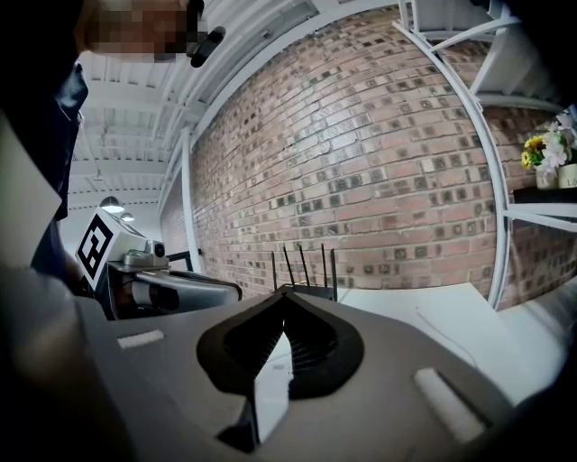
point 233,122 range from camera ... 35.3 in
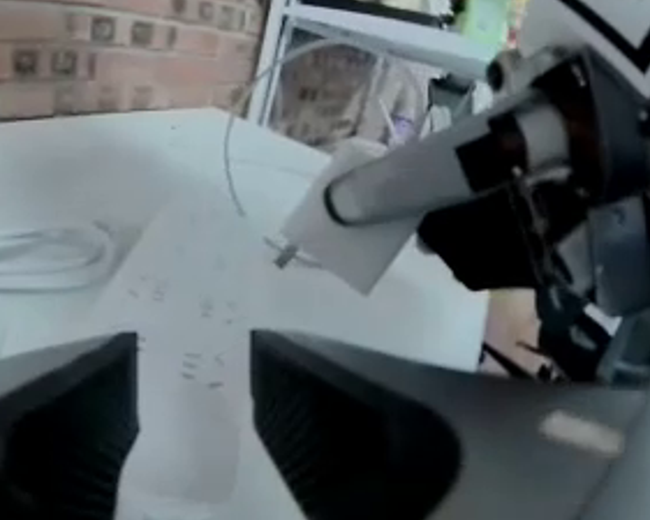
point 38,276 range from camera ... 6.7 in
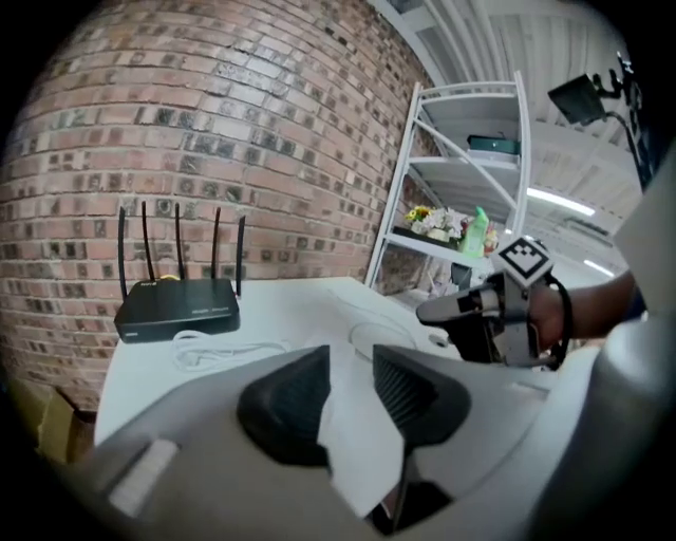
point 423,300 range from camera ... 48.3 in
